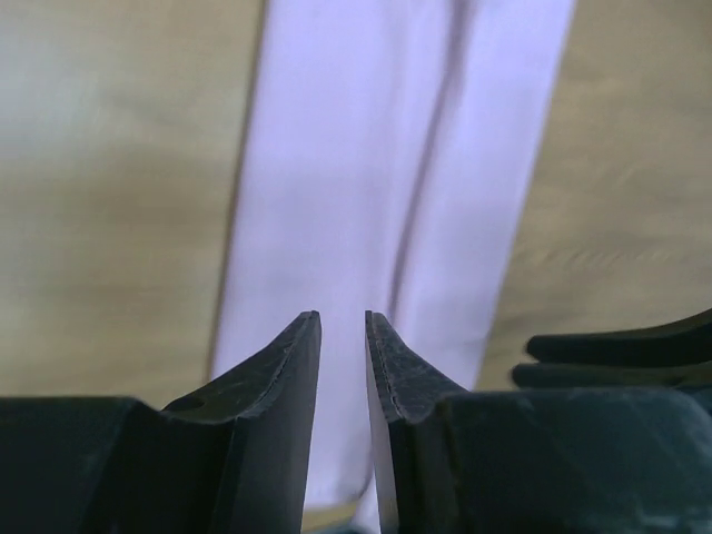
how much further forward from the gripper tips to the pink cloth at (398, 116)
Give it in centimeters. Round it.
14 cm
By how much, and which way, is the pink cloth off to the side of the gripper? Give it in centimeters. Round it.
right 3 cm
